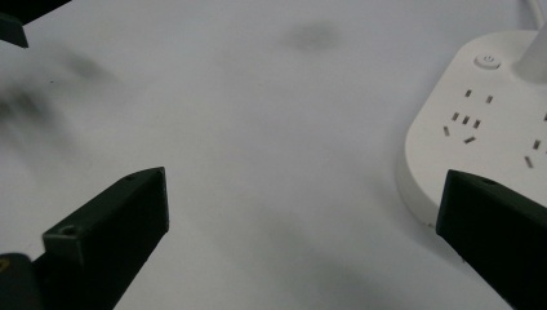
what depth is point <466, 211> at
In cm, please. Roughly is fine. The depth is 8cm.
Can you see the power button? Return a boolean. True
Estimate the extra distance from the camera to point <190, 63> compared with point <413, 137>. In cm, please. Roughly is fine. Just about 13cm.
